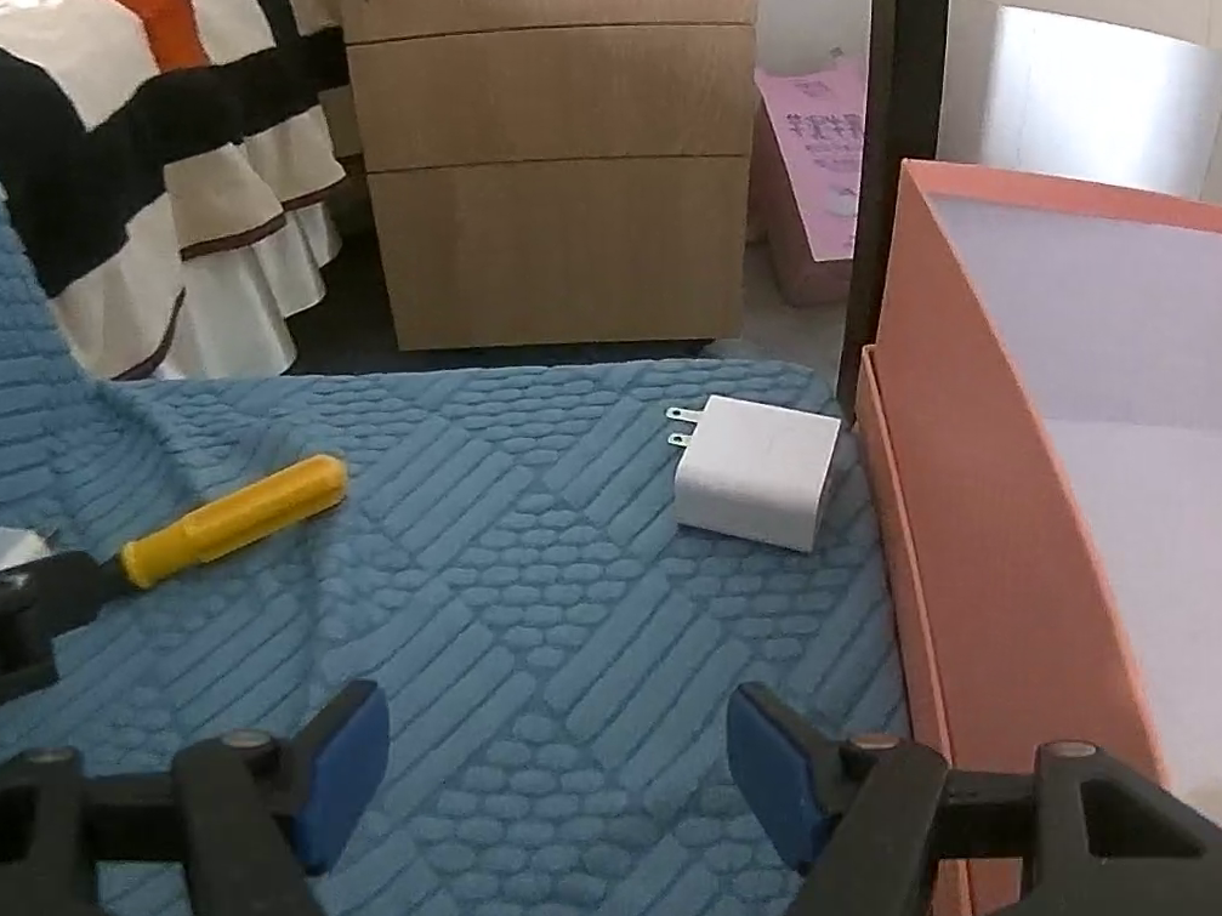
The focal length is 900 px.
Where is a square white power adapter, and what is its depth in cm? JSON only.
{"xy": [755, 472], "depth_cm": 31.7}
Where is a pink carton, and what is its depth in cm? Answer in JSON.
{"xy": [808, 115], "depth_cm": 113.1}
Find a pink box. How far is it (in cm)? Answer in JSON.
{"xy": [1193, 466], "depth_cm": 34.6}
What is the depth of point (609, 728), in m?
0.280
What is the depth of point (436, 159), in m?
0.904
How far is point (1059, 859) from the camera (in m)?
0.064
